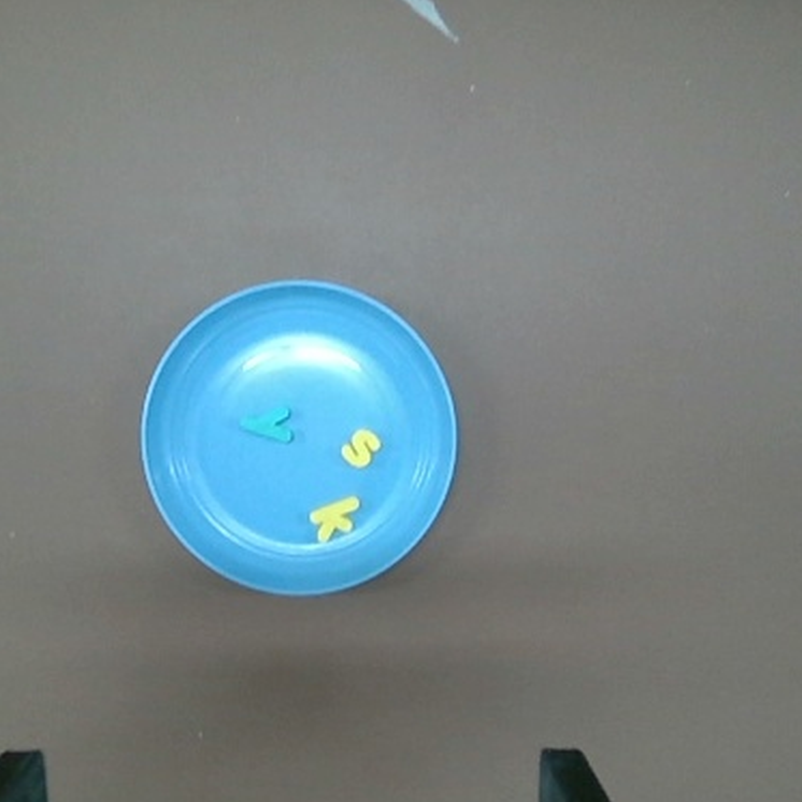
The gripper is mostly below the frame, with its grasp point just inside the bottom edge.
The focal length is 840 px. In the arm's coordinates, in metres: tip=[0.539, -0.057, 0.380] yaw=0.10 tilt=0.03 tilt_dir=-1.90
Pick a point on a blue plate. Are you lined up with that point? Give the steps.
Blue plate: pixel (302, 416)
Spot straight below the gripper: (341, 478)
Error right in the image ≈ -0.025 m
Error up in the image ≈ 0.041 m
Image right, in the arm's axes = (cos(yaw), sin(yaw)) = (cos(0.10), sin(0.10)) = (0.995, 0.100)
Image up, in the arm's axes = (-sin(yaw), cos(yaw)) = (-0.100, 0.995)
Move = error right × image right + error up × image up = -0.025 × (0.995, 0.100) + 0.041 × (-0.100, 0.995) = (-0.029, 0.038) m
New position = tip + move = (0.539, -0.057) + (-0.029, 0.038) = (0.510, -0.019) m
Length of the move = √((-0.029)² + 0.038²) = 0.048 m
Lined up (within 0.02 m)? 0.048 ≥ 0.02, so no
